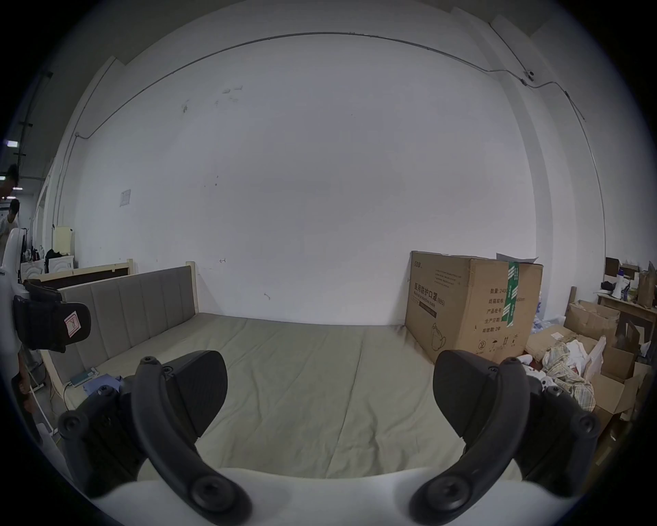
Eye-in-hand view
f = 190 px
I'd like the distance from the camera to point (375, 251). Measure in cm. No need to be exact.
About 118cm.
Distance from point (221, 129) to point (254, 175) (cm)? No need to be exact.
Just about 54cm.
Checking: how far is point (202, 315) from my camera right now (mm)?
That's 1170mm.
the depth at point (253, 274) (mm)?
Roughly 1206mm.
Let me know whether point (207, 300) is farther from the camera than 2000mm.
No.
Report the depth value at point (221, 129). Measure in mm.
Close to 1105mm.
